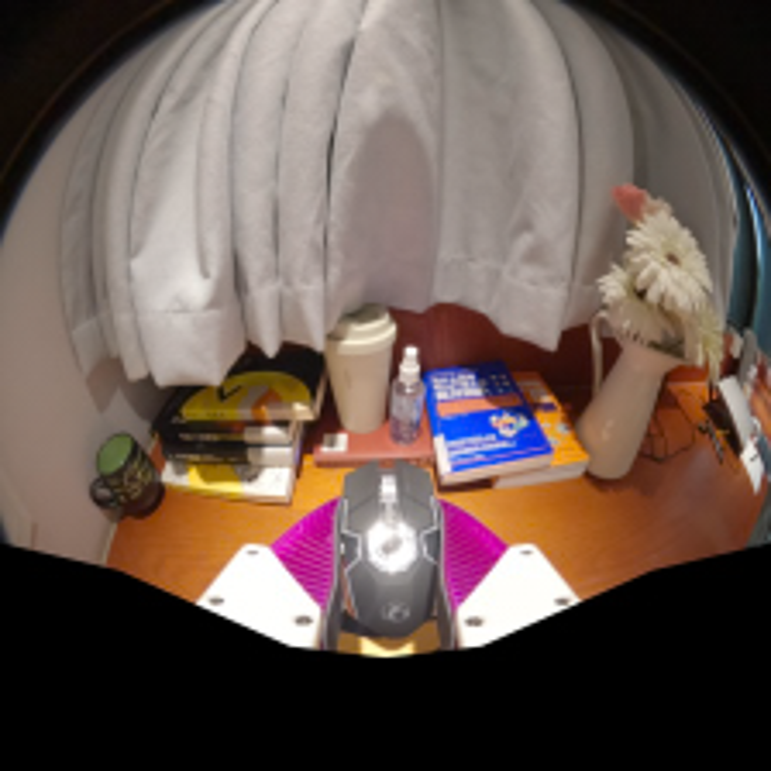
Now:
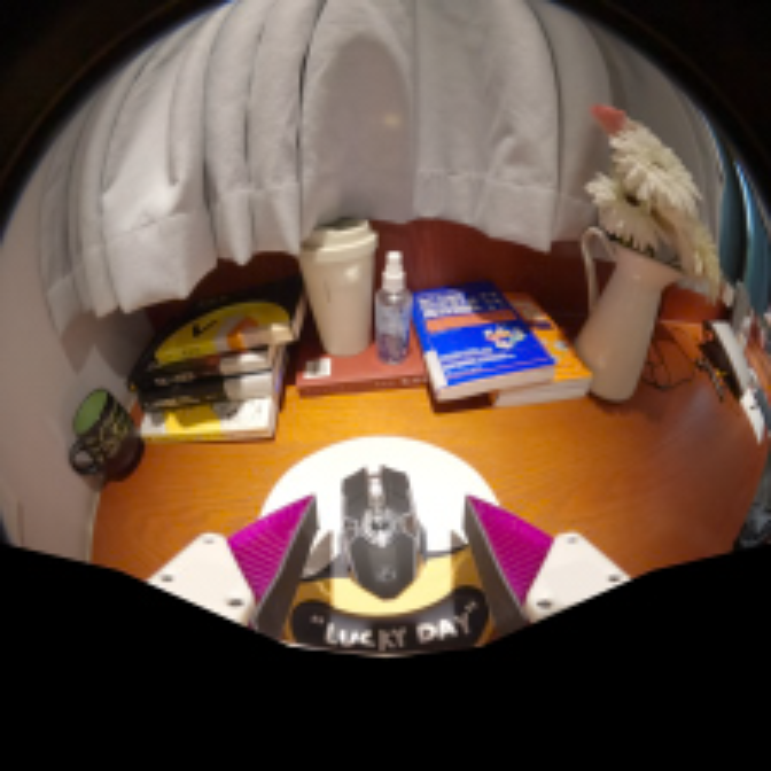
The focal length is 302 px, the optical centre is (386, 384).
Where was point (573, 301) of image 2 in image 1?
[580, 376]
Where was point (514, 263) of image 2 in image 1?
[525, 343]
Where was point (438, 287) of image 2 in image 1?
[452, 366]
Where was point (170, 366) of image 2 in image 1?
[194, 423]
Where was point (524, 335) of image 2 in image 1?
[528, 422]
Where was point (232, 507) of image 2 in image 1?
hidden
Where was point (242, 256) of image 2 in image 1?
[271, 349]
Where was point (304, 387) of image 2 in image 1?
[321, 460]
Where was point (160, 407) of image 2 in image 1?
[182, 459]
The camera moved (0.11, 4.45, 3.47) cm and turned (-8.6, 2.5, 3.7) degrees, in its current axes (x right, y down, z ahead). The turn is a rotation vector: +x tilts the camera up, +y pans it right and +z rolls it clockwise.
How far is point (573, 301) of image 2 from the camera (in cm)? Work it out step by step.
Same point in image 1: (580, 376)
Lens distortion: too large to triangulate
Depth ≈ 49.4 cm
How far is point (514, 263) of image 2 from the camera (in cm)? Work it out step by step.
Same point in image 1: (525, 343)
Lens distortion: too large to triangulate
Depth ≈ 44.5 cm
